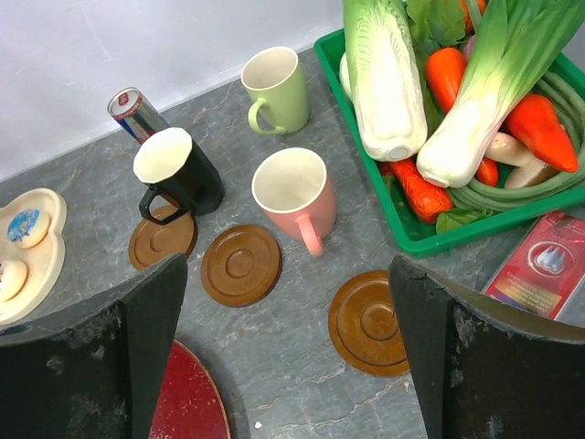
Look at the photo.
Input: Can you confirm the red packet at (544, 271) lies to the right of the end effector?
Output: Yes.
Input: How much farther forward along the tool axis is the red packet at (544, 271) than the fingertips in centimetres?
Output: 8.4 cm.
